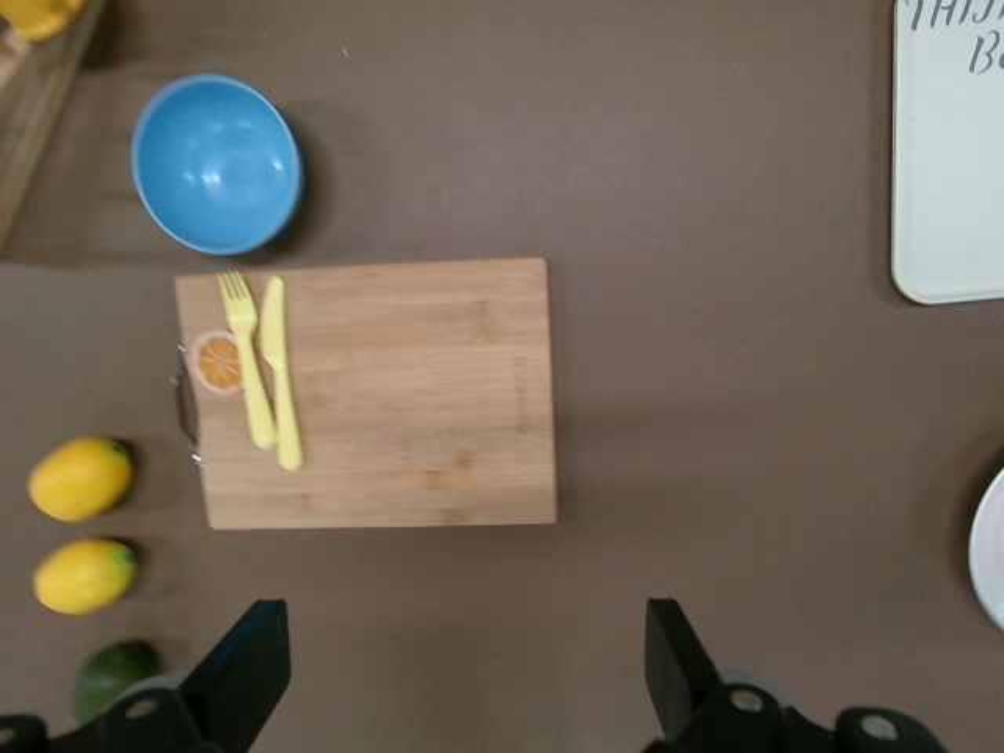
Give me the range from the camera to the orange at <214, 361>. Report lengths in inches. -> 21.4in
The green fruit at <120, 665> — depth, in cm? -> 57.4cm
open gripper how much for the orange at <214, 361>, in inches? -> 1.8in
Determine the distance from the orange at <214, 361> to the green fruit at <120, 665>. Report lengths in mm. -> 309mm
